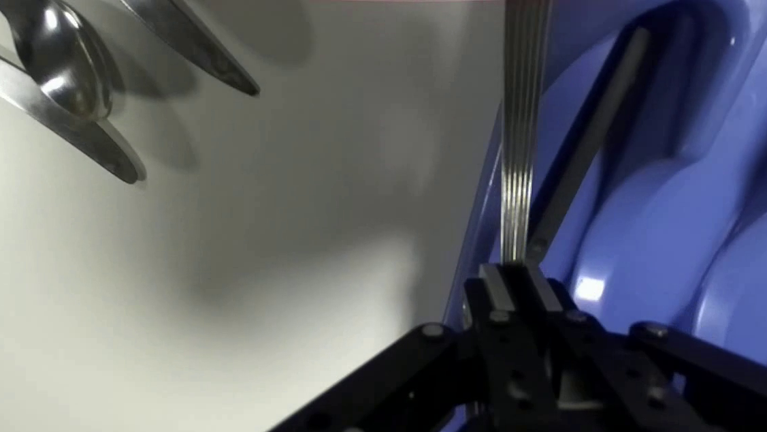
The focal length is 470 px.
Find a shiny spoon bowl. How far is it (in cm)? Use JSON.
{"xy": [58, 43], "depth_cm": 20.1}
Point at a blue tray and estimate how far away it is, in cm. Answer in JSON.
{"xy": [708, 244], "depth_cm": 24.0}
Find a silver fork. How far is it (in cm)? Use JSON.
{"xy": [514, 220], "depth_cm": 16.3}
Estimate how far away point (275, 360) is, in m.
0.302
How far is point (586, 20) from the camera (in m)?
0.158
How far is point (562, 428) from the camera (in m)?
0.080
